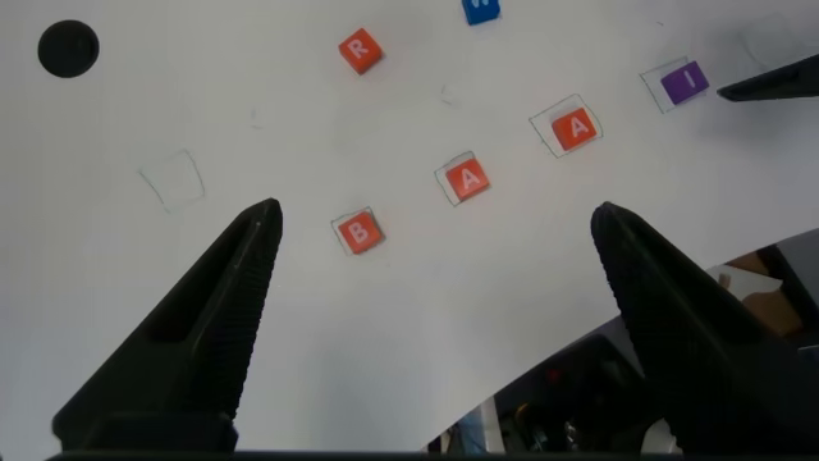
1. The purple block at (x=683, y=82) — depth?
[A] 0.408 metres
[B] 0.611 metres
[A]
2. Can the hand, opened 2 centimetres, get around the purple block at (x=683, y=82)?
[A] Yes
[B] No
[B]
